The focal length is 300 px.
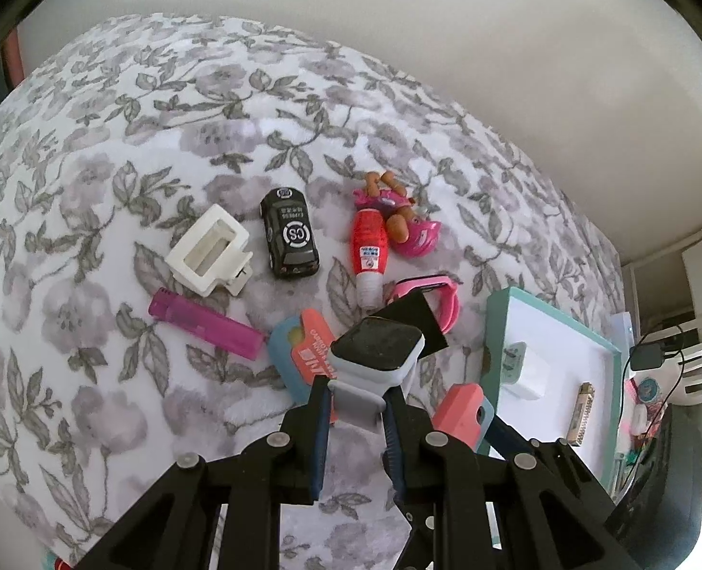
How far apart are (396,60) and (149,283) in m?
0.46

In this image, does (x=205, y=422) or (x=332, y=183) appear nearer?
(x=205, y=422)

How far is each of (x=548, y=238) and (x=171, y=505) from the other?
1.370 ft

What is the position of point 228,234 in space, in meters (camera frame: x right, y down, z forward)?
(-0.078, -0.034, 0.176)

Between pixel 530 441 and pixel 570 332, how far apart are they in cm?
21.0

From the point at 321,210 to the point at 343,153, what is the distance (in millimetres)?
71

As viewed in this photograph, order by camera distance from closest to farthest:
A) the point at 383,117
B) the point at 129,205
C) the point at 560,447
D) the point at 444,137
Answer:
the point at 560,447 → the point at 129,205 → the point at 383,117 → the point at 444,137

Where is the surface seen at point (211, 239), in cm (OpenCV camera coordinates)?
(-8.7, -3.0, 16.9)

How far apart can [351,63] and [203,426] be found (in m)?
0.44

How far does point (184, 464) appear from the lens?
2.33 inches

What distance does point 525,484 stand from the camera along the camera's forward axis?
5.2cm

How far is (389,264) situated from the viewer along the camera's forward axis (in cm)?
23.1

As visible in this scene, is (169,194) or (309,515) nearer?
(309,515)

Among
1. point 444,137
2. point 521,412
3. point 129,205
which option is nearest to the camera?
point 129,205

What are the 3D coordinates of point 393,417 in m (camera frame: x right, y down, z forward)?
(0.014, 0.043, 0.089)

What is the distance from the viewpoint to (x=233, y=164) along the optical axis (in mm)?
218

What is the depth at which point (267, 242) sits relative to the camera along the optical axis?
0.21 m

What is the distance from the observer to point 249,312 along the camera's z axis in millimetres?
186

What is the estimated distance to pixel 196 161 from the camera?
0.21m

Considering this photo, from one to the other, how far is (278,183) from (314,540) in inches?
10.68

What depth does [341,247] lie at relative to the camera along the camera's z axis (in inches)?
8.79

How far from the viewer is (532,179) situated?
36.9cm

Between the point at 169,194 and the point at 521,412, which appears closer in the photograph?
the point at 169,194
